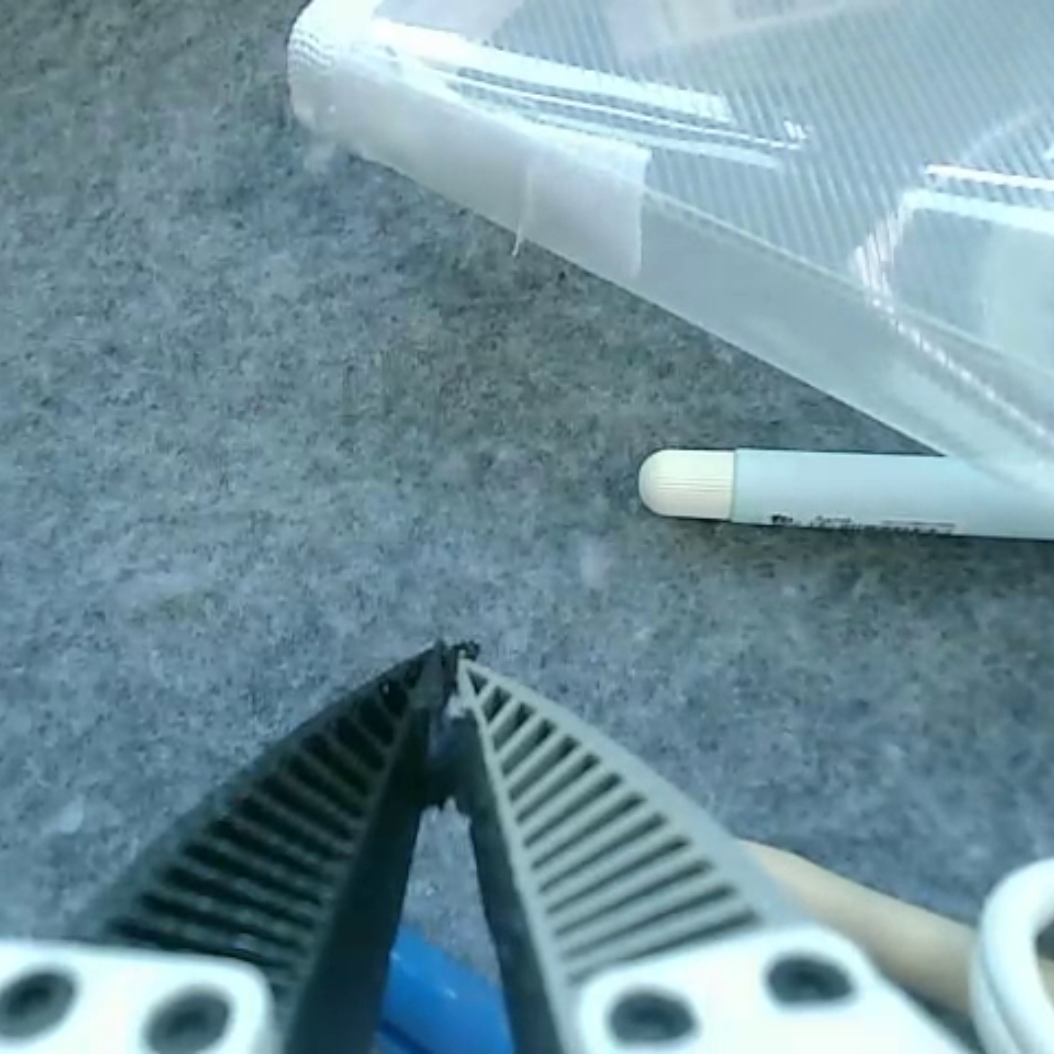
I'm curious how wide the pale pen at column 831, row 497 is.
=> 13 millimeters
Tell me the distance from the viewpoint to the pale pen at column 831, row 497.
=> 178 millimeters
